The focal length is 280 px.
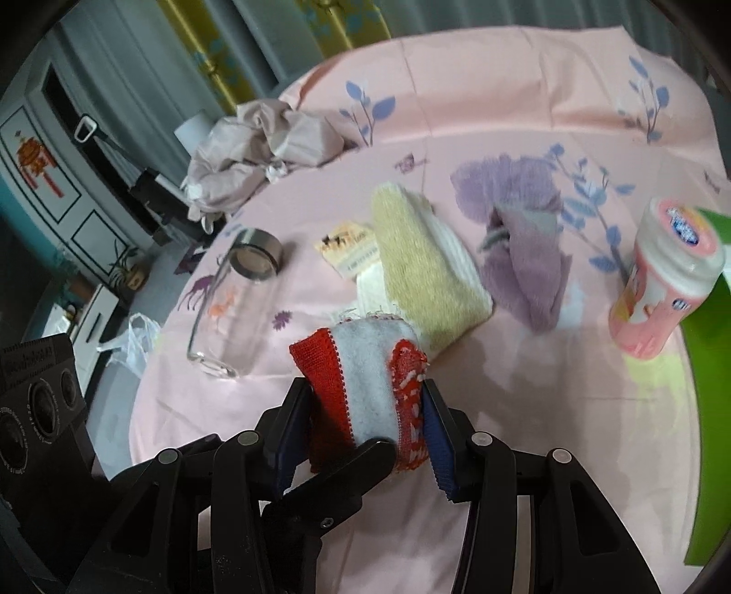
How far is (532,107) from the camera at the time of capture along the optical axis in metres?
0.330

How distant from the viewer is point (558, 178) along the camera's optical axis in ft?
0.831

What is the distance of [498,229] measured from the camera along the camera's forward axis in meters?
0.184

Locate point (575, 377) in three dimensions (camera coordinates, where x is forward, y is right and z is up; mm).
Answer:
(149, 144, -44)

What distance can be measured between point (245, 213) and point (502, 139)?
0.464 m

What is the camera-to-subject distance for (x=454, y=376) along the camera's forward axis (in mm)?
185

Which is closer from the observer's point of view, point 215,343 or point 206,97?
point 215,343

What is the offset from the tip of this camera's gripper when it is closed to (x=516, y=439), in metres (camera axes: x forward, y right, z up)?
(0.016, 0.095, -0.042)

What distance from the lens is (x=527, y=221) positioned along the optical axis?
159 mm

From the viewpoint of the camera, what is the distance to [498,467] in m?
0.061

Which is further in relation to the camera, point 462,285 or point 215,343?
point 215,343

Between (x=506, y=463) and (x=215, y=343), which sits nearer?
(x=506, y=463)

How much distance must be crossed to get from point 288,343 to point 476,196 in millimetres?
236

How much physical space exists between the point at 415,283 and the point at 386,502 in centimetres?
14.9

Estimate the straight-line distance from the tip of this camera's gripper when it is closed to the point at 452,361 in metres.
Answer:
0.089

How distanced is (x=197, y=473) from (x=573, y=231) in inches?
12.48

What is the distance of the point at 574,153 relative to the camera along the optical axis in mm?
266

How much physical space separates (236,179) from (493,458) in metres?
0.573

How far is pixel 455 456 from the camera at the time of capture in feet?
0.226

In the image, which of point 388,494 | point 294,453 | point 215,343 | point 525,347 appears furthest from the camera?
point 215,343

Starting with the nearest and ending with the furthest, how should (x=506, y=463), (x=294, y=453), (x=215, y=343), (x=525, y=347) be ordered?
(x=506, y=463), (x=294, y=453), (x=525, y=347), (x=215, y=343)

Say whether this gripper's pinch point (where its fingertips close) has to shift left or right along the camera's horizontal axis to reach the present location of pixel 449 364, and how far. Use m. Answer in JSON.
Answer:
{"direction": "right", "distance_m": 0.060}

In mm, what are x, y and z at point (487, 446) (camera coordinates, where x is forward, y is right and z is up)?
(70, 36, -39)

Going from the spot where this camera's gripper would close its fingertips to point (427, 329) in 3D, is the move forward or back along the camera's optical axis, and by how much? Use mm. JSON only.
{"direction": "forward", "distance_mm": 54}

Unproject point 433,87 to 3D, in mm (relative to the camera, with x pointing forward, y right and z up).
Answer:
(372, 124, 402)

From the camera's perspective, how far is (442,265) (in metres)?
0.193

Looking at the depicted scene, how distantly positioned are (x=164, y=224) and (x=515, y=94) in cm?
137.6
